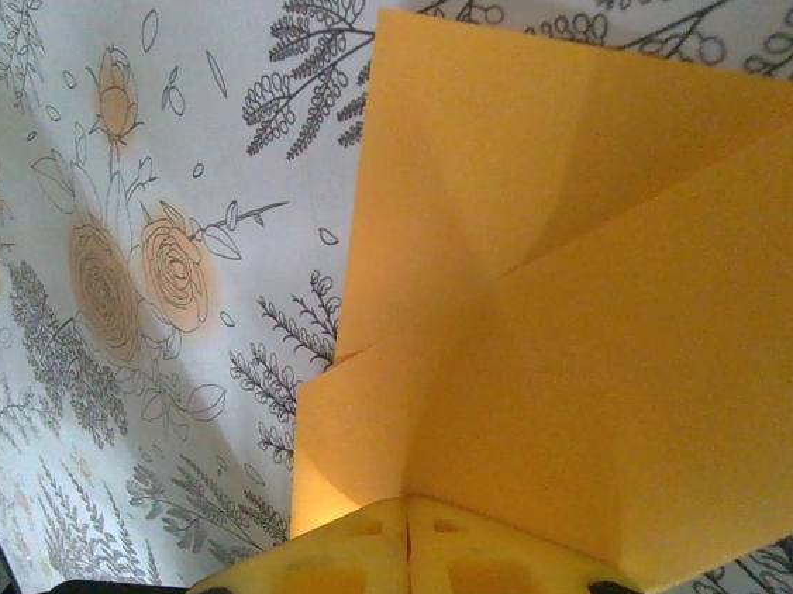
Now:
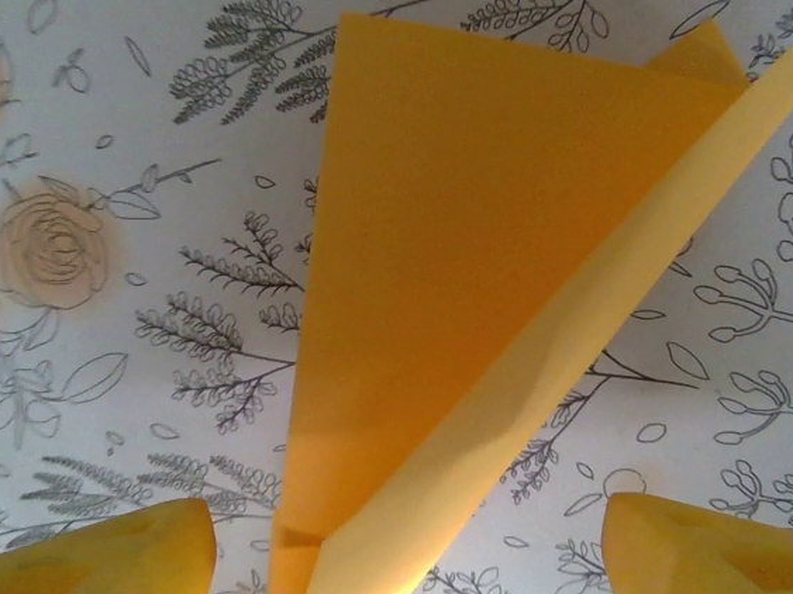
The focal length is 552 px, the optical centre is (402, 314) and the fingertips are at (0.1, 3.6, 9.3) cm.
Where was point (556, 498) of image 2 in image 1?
out of view
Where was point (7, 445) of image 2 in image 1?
[161, 434]
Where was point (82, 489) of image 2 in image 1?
[204, 494]
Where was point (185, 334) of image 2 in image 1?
[265, 388]
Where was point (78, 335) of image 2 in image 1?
[193, 359]
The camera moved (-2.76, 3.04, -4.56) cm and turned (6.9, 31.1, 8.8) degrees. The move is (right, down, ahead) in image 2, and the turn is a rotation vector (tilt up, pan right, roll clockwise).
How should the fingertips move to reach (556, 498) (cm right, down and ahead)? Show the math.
Match in image 1: out of view, so can't triangulate
Estimated depth ≈ 12.4 cm
Right of the camera = (x - centre x) · depth / focal length = (556 - 402) · 12.4 / 552 = 3.5 cm
Down from the camera = (y - centre y) · depth / focal length = (498 - 314) · 12.4 / 552 = 4.1 cm
Offset = (right, down, depth) - fingertips = (3.5, 4.1, 12.4) - (0.1, 3.6, 9.3) = (3.4, 0.5, 3.1) cm
Is that point where the fingertips would close? no
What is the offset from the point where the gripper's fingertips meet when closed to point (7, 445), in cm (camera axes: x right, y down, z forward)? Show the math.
Match in image 1: (161, 434)
Lens distortion: small
With the camera's turn undone = (161, 434) rotated by (-6.9, -31.1, -8.8) degrees = (-359, 694)
Shift in x = -359 - 7 = -366 px
Pixels from centre = -359 - 402 = -761 px
Depth = (focal length · move right - pixels from centre · move ahead) / shift = (552 · (-2.76) - (-761) · (-4.56)) / (-366) = (-1523.52 - 3470.16) / (-366) = -4993.68 / (-366) = 13.6 cm
Right of the camera ≈ -9.9 cm
Down from the camera ≈ 3.3 cm
Offset = (right, down, depth) - fingertips = (-9.9, 3.3, 13.6) - (0.1, 3.6, 9.3) = (-10.0, -0.3, 4.3) cm
Is that point where the fingertips would close? no
